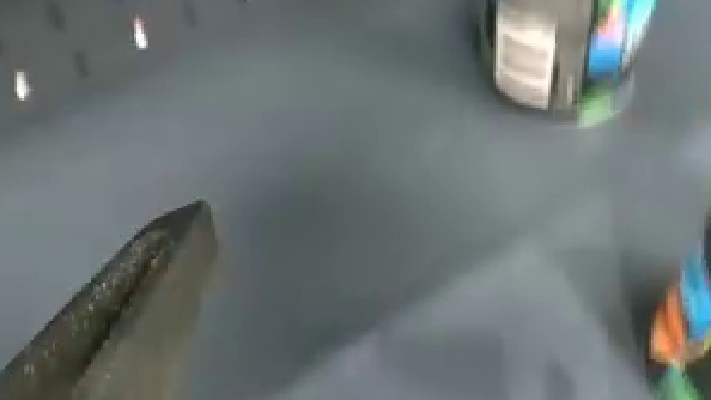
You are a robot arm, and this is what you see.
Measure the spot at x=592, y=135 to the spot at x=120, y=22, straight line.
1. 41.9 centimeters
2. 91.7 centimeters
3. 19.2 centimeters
3
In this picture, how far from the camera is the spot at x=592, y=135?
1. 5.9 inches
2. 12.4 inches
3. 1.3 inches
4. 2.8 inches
2
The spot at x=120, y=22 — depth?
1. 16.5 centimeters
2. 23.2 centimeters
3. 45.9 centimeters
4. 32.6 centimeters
4
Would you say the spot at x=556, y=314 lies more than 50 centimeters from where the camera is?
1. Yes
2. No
2
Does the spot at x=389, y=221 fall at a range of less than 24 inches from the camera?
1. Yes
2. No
1
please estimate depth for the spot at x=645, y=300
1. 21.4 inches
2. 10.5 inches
2
